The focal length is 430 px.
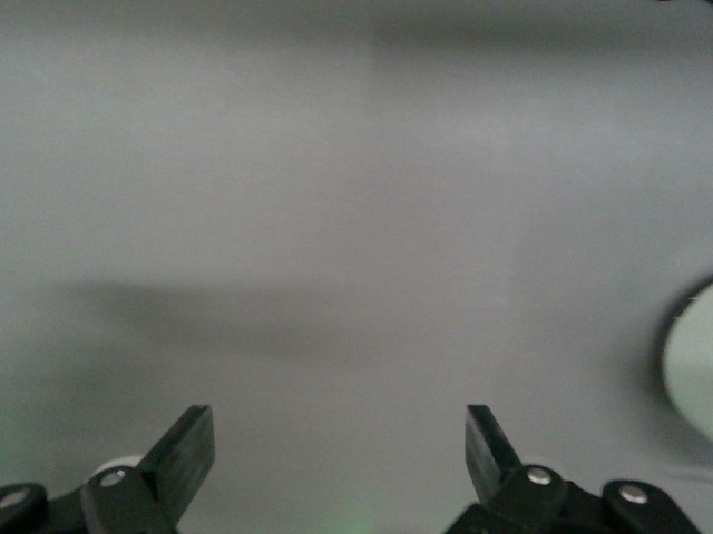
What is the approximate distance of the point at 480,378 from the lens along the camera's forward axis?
0.599 m

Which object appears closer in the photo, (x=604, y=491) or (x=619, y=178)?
(x=604, y=491)

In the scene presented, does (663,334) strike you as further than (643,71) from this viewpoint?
Yes

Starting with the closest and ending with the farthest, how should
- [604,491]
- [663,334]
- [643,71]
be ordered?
[604,491]
[643,71]
[663,334]

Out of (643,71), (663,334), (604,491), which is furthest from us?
(663,334)

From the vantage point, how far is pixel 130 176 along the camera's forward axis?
59.2 cm

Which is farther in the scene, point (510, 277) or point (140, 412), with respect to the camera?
point (140, 412)

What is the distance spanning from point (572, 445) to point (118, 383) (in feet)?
2.231

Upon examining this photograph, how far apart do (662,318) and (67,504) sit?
64.9 cm

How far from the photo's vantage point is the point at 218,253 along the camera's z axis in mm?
601

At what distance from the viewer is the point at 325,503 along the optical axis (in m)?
0.667

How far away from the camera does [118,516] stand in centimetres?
8.8

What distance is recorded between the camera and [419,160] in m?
0.548

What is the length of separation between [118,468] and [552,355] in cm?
57.6

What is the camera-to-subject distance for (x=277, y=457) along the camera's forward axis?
0.660 meters

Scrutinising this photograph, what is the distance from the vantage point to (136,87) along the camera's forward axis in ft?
1.860

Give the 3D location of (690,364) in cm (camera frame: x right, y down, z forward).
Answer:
(38.5, 11.2, 49.7)

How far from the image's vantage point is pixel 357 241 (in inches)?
22.75

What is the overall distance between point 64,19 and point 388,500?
0.810 m

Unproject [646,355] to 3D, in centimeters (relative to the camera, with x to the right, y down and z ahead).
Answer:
(38.2, 11.6, 56.8)

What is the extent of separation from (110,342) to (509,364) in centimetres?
58.7

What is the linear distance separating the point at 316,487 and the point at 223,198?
0.458 m

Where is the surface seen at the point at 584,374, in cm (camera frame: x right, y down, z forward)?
(30.6, 14.4, 58.2)
